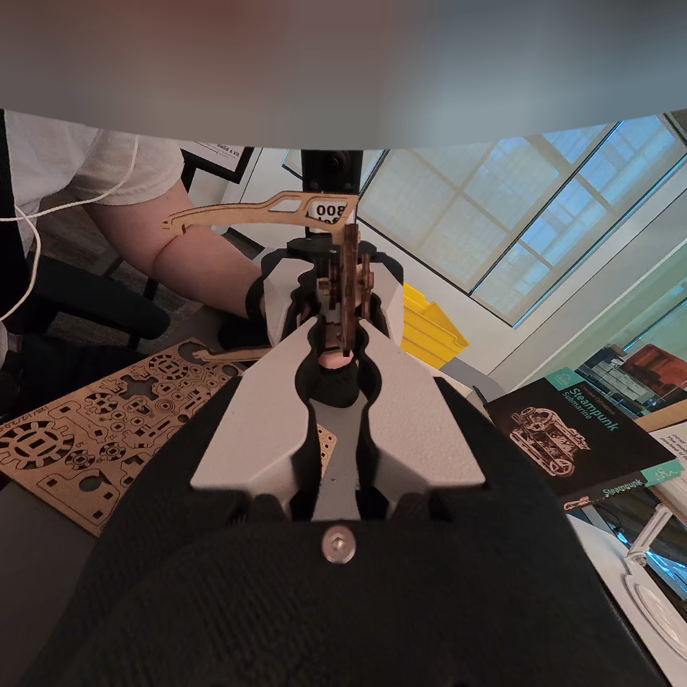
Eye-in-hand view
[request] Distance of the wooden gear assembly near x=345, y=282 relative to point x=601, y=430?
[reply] 47.0 cm.
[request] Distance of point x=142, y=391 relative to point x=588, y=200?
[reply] 382.6 cm.
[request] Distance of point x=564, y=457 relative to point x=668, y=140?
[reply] 386.1 cm.
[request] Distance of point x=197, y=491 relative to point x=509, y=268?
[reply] 357.7 cm.
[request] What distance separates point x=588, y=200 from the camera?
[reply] 275.7 cm.
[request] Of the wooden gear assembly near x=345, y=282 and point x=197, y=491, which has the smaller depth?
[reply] Point x=197, y=491.
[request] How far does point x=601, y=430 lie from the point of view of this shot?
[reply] 39.4 cm.
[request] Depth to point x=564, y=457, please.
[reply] 39.7 cm.
